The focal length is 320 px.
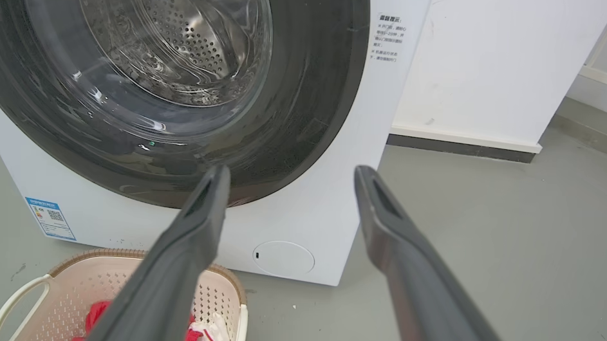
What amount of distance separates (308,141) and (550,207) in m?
0.92

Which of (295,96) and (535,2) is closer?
(295,96)

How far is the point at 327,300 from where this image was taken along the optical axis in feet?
2.14

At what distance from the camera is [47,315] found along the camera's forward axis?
45.0 centimetres

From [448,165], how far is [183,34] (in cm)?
94.0

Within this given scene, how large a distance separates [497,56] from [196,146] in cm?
90.4

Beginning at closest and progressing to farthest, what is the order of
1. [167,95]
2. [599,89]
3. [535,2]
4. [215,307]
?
[167,95] → [215,307] → [535,2] → [599,89]

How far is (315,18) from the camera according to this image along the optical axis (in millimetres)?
291

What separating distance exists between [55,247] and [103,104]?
44.5cm

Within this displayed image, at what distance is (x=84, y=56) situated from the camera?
1.316ft

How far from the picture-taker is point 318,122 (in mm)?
352

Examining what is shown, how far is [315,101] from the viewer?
34.1 cm

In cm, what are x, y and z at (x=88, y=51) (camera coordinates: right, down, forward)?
(-29.0, -16.1, 40.1)

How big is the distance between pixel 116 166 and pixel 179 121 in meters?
0.12

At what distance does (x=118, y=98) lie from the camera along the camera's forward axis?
1.406ft

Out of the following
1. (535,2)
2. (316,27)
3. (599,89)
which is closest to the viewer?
(316,27)

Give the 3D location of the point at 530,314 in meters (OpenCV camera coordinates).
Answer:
(0.465, 0.297, 0.675)

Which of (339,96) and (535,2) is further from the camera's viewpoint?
(535,2)

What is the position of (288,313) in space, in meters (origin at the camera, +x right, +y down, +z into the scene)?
(-0.031, 0.274, 0.623)

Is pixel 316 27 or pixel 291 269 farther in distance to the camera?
pixel 291 269

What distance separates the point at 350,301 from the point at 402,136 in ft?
2.12

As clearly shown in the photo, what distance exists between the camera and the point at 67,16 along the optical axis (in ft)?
1.22

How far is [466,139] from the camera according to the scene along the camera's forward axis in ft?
3.58
